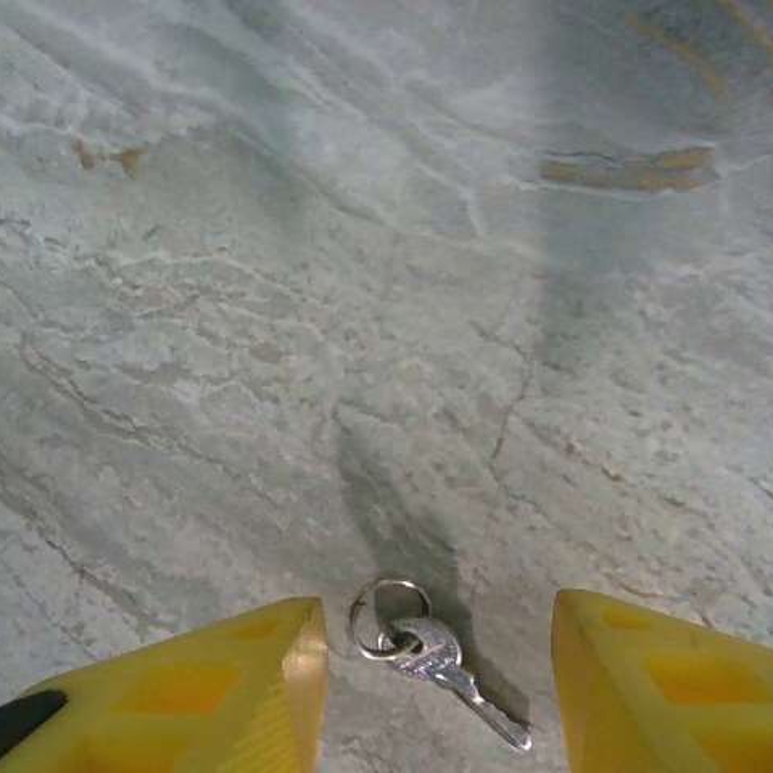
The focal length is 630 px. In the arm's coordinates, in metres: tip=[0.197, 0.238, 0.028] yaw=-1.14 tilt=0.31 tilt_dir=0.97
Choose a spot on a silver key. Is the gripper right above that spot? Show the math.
Silver key: pixel (437, 664)
Going straight down, the gripper lands at: (454, 578)
Offset right in the picture ≈ -0.003 m
Offset up in the picture ≈ -0.017 m
Picture right, in the arm's axes = (cos(yaw), sin(yaw)) = (cos(-1.14), sin(-1.14)) = (0.418, -0.909)
Picture up, in the arm's axes = (-sin(yaw), cos(yaw)) = (0.909, 0.418)
Move = offset right × picture right + offset up × picture up = -0.003 × (0.418, -0.909) + (-0.017) × (0.909, 0.418) = (-0.017, -0.004) m
Target = tip + move = (0.197, 0.238) + (-0.017, -0.004) = (0.180, 0.234) m
Distance to move = √((-0.017)² + (-0.004)²) = 0.017 m
Lined up (within 0.02 m)? 0.017 < 0.02, so yes
